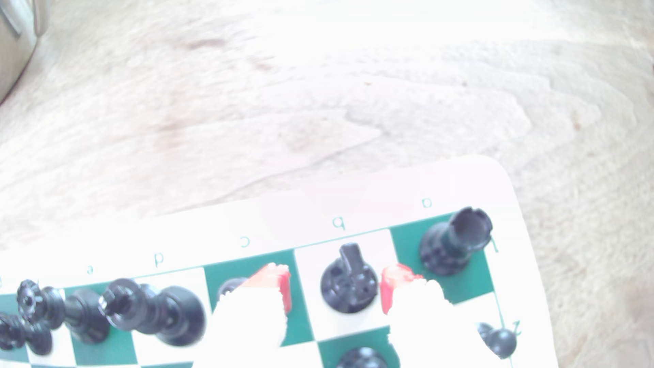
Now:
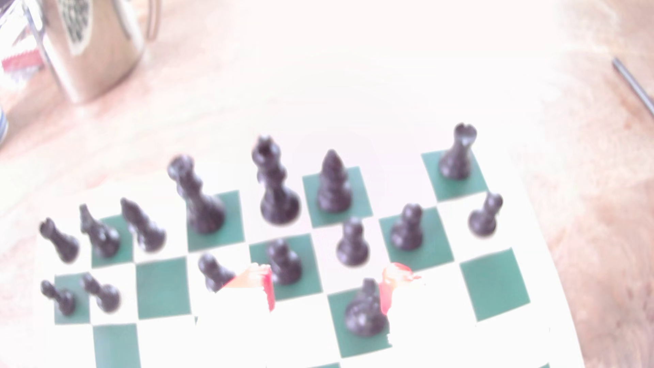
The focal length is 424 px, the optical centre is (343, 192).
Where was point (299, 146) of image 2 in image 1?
[206, 211]
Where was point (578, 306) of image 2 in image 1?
out of view
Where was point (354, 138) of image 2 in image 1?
[290, 197]
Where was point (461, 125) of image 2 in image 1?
[469, 210]
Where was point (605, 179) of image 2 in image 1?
[643, 250]
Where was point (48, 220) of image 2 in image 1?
out of view
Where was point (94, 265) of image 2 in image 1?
out of view
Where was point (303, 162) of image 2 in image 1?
[212, 241]
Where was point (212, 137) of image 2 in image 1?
[94, 187]
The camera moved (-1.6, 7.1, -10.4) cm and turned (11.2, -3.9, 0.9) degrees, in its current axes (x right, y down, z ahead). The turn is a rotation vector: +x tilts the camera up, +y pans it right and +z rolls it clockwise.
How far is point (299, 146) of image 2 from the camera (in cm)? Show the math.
Same point in image 1: (206, 211)
Lens distortion: too large to triangulate
Depth ≈ 27.0 cm
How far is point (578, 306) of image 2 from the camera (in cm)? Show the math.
Same point in image 1: out of view, so can't triangulate
Depth ≈ 21.0 cm
